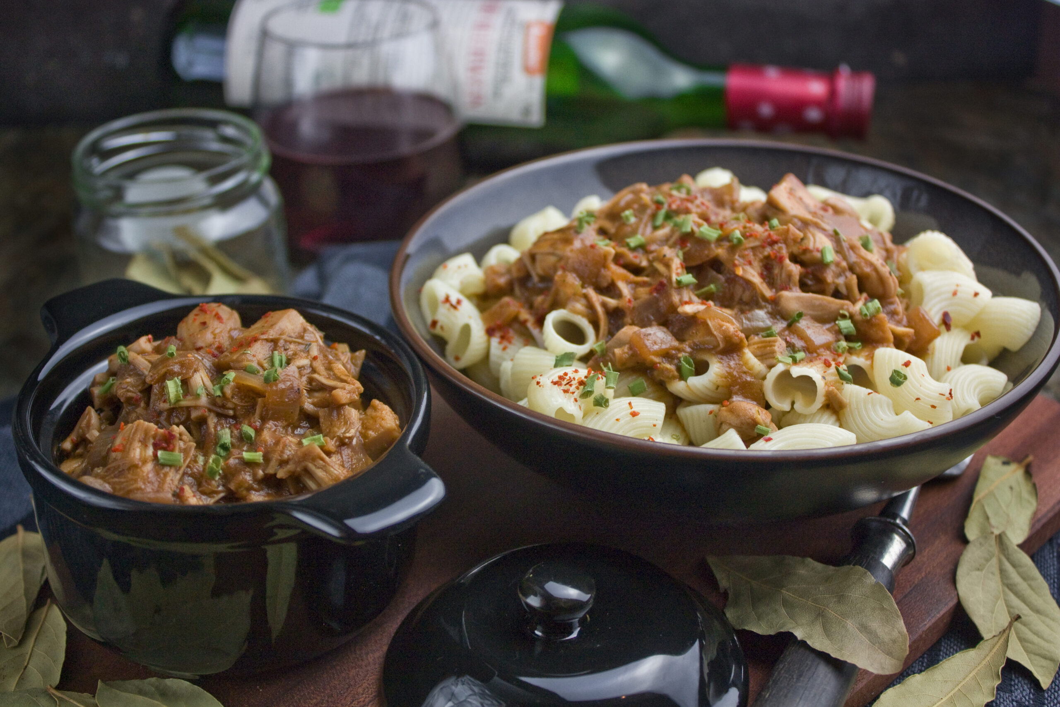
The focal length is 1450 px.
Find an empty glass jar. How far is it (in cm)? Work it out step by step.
Pixel: (179, 203)
Endpoints: (73, 165), (285, 242)
Size in pixels = sqrt((285 - 73)**2 + (242 - 165)**2) = 226 px
Real size ~ 8.4 cm
Depth = focal length * real size / size in pixels = 1450 * 8.4 / 226 = 53.9 cm
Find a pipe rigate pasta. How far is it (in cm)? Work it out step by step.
Pixel: (805, 438)
Endpoints: (748, 447), (854, 435)
Size in pixels = sqrt((854 - 748)**2 + (447 - 435)**2) = 107 px
Real size ~ 2.8 cm
Depth = focal length * real size / size in pixels = 1450 * 2.8 / 107 = 37.9 cm
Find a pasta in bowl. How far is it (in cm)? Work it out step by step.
Pixel: (729, 316)
Endpoints: (420, 303), (1034, 329)
Size in pixels = sqrt((1034 - 420)**2 + (329 - 303)**2) = 615 px
Real size ~ 17.6 cm
Depth = focal length * real size / size in pixels = 1450 * 17.6 / 615 = 41.5 cm
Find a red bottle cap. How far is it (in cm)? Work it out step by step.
Pixel: (799, 100)
Endpoints: (725, 95), (871, 104)
Size in pixels = sqrt((871 - 725)**2 + (104 - 95)**2) = 146 px
Real size ~ 6.6 cm
Depth = focal length * real size / size in pixels = 1450 * 6.6 / 146 = 65.5 cm
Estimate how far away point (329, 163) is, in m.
0.595
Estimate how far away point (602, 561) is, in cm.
37.1
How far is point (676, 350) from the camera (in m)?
0.402
